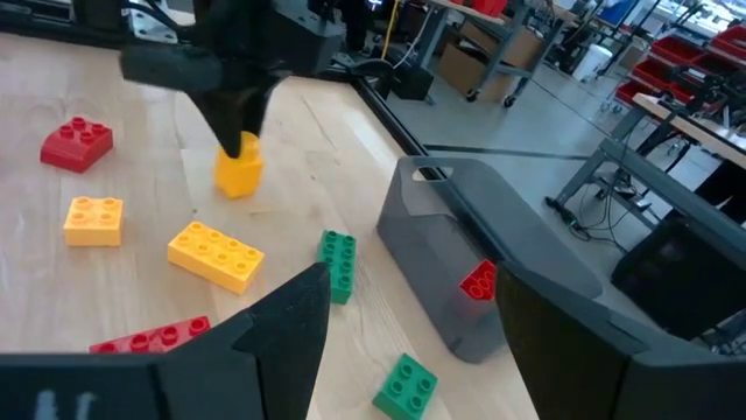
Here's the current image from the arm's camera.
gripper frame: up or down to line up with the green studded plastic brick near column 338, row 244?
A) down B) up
A

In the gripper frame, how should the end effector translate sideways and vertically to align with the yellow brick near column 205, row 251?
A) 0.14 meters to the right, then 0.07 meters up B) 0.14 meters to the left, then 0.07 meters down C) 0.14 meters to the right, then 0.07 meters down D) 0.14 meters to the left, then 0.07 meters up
B

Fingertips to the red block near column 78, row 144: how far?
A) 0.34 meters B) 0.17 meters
A

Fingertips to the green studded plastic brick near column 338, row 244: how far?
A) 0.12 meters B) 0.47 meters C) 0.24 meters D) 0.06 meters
C

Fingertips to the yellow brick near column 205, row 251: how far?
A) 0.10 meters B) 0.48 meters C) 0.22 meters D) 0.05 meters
C

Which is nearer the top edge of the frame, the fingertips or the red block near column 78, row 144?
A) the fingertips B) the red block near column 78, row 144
B

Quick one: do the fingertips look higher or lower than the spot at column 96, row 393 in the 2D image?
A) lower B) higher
B

